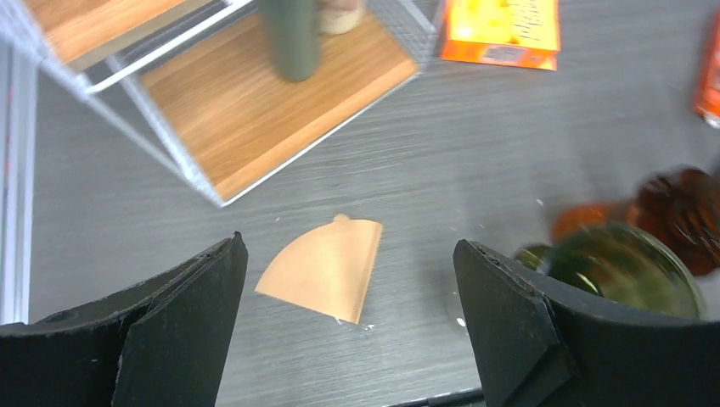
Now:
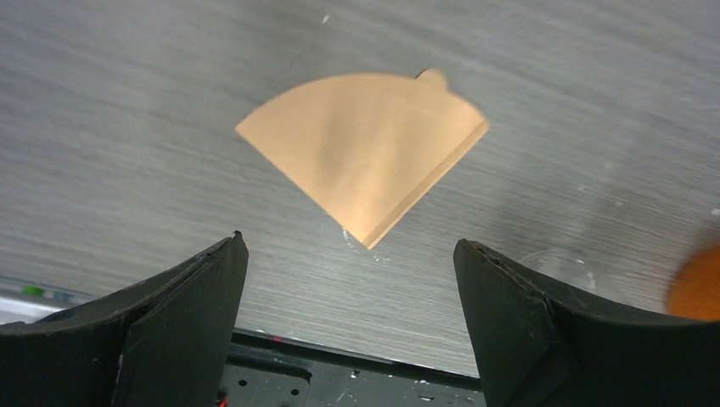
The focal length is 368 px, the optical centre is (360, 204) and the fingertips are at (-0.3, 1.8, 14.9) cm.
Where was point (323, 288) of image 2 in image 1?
[344, 365]
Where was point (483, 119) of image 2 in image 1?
[376, 222]
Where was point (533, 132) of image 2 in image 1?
[407, 216]
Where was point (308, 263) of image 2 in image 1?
[326, 351]
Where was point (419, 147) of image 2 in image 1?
[352, 252]
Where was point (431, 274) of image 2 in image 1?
[404, 321]
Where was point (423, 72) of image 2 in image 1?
[334, 218]
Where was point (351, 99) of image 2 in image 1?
[306, 247]
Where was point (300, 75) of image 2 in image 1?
[276, 249]
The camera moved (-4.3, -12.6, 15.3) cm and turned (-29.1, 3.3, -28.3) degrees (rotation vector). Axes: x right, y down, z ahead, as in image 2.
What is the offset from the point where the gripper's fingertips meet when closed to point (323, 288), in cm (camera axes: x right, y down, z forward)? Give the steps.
Same point in image 1: (344, 365)
Lens distortion: small
Corrected for the turn = (344, 365) rotated by (29.1, -3.3, 28.3) degrees = (299, 146)
Parallax in y = 146 - 288 = -142 px
Pixels from centre = 146 - 204 = -58 px
Depth = (focal length * move down - pixels from centre * move ahead) / parallax = (368 * (-12.6) - (-58) * 15.3) / (-142) = (-4636.8 - (-887.4)) / (-142) = -3749.4 / (-142) = 26.4 cm
Right of the camera = (x - centre x) * depth / focal length = (323 - 360) * 26.4 / 368 = -2.7 cm
Down from the camera = (y - centre y) * depth / focal length = (288 - 204) * 26.4 / 368 = 6.0 cm
From the fingertips = (right, down, depth) - fingertips = (-2.7, 6.0, 26.4) - (-0.3, 1.8, 14.9) = (-2.4, 4.2, 11.5) cm
Between the fingers? no
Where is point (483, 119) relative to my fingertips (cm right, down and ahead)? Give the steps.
Same point in image 1: (376, 222)
Lens distortion: small
Corrected for the turn = (376, 222) rotated by (29.1, -3.3, 28.3) degrees = (394, 32)
Parallax in x = 394 - 483 = -89 px
Pixels from centre = 394 - 360 = 34 px
Depth = (focal length * move right - pixels from centre * move ahead) / parallax = (368 * (-4.3) - 34 * 15.3) / (-89) = (-1582.4 - 520.2) / (-89) = -2102.6 / (-89) = 23.6 cm
Right of the camera = (x - centre x) * depth / focal length = (483 - 360) * 23.6 / 368 = 7.9 cm
Down from the camera = (y - centre y) * depth / focal length = (119 - 204) * 23.6 / 368 = -5.5 cm
From the fingertips = (right, down, depth) - fingertips = (7.9, -5.5, 23.6) - (-0.3, 1.8, 14.9) = (8.2, -7.3, 8.7) cm
Between the fingers? no
